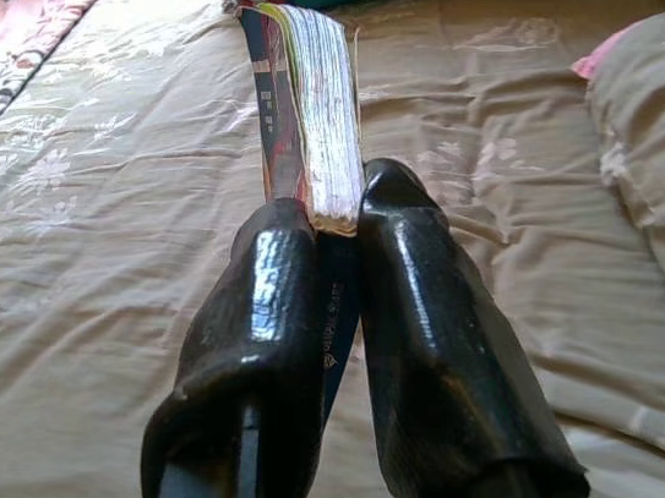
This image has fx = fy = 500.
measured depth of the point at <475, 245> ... 444 mm
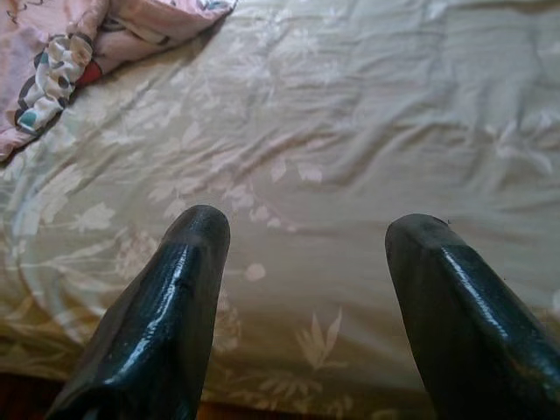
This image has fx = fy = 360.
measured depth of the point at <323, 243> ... 390 mm
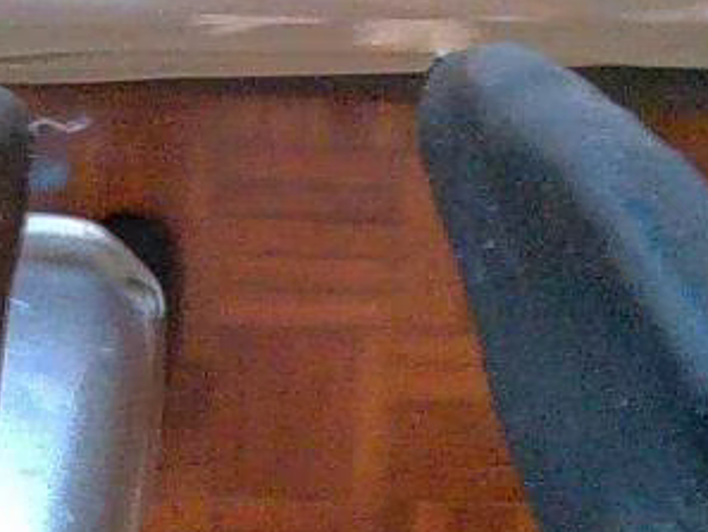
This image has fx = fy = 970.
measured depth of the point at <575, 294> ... 72 mm
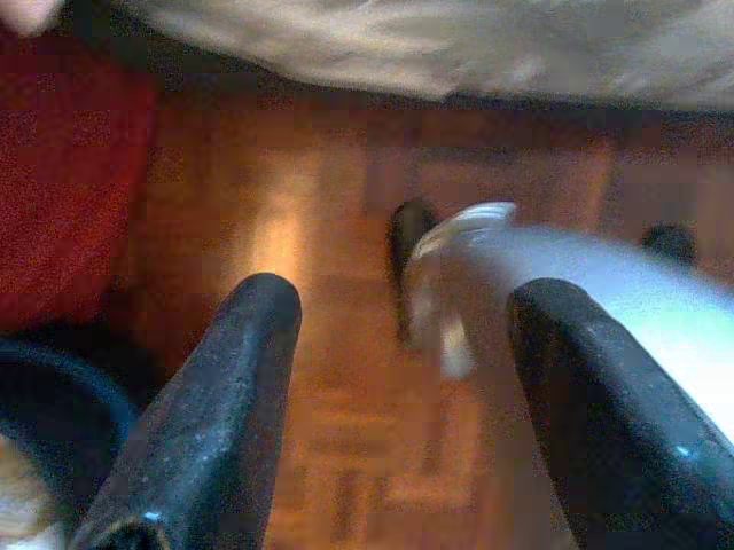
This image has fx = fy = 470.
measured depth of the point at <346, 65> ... 338 mm
